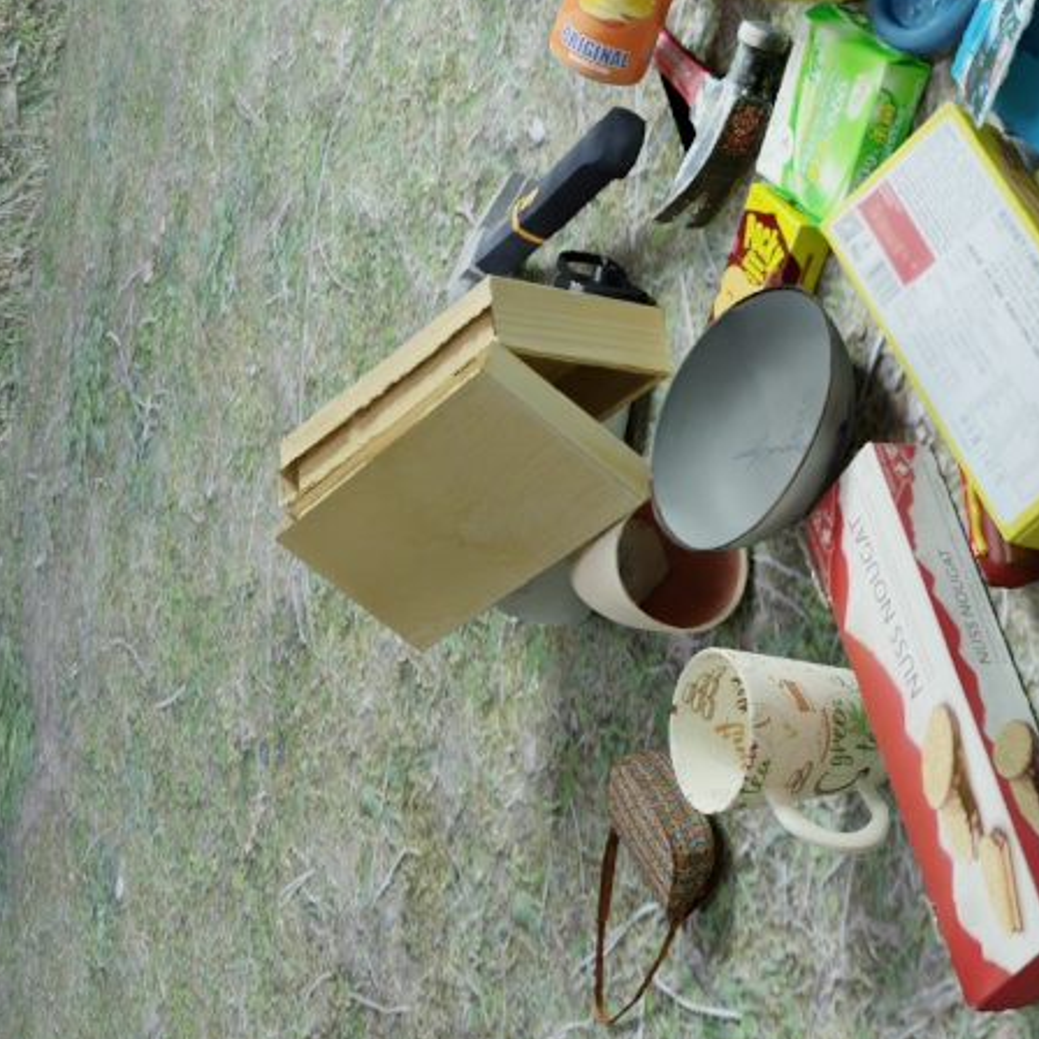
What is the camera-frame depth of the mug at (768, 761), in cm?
106.4
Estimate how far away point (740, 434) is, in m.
1.119
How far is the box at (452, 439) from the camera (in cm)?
126.3
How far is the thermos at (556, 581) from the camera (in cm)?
137.7
